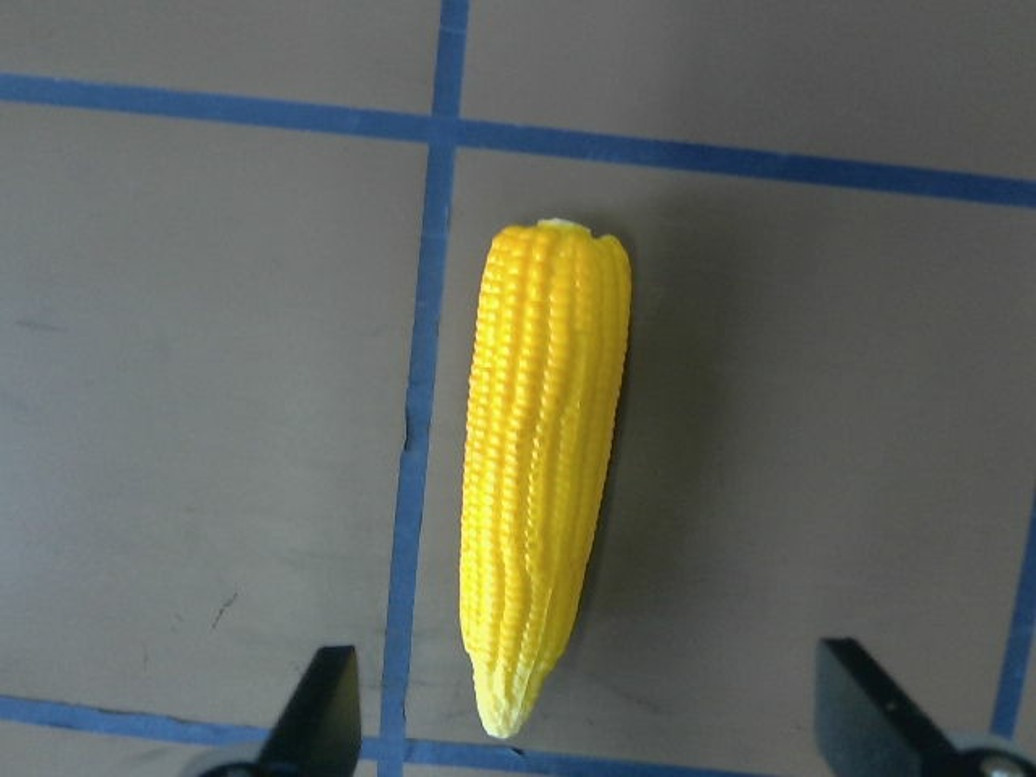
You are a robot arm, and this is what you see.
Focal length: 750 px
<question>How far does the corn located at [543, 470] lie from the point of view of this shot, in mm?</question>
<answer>245 mm</answer>
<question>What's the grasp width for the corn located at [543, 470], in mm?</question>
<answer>49 mm</answer>
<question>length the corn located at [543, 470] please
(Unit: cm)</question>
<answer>18.4 cm</answer>
